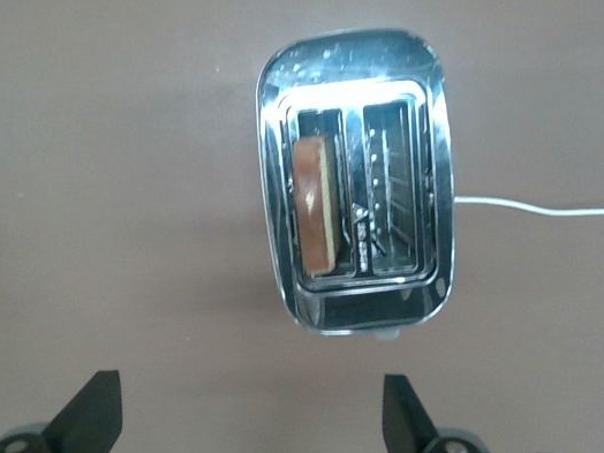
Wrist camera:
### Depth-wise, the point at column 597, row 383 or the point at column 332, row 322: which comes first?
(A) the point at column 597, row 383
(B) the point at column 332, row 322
B

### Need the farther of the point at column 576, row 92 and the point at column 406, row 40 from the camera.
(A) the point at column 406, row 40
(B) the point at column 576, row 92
B

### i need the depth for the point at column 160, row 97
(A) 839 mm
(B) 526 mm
B

